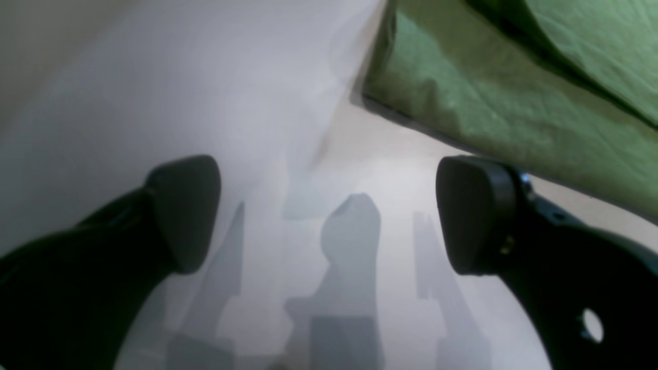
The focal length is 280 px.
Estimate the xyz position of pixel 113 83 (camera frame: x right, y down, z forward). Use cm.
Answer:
(-11.9, -5.6, 14.9)

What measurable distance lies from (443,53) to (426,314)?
0.152 metres

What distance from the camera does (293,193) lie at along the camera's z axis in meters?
0.151

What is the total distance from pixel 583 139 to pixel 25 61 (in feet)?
1.066

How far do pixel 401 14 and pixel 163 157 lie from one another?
0.523ft

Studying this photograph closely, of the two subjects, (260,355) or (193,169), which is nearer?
(193,169)

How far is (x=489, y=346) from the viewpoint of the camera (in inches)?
5.94

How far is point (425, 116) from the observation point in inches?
6.40

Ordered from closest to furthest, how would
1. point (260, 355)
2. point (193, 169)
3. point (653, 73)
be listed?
point (193, 169) → point (260, 355) → point (653, 73)

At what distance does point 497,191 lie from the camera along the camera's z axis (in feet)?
0.212

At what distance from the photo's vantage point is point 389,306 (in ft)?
0.487

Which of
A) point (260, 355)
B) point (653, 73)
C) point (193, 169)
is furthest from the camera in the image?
point (653, 73)

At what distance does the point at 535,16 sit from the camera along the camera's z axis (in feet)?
0.587

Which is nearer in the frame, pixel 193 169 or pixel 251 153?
pixel 193 169

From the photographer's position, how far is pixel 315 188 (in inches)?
6.02

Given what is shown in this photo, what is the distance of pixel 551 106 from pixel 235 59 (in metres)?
0.194

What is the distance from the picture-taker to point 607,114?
17.8 cm

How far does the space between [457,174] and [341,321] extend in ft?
0.337

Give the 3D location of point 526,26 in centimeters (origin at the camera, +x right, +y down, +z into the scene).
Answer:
(11.9, -10.0, 17.1)

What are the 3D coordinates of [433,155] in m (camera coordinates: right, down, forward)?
(0.057, -0.019, 0.162)

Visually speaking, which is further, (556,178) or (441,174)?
(556,178)

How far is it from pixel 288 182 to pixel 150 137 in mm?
76

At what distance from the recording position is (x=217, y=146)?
15.0cm
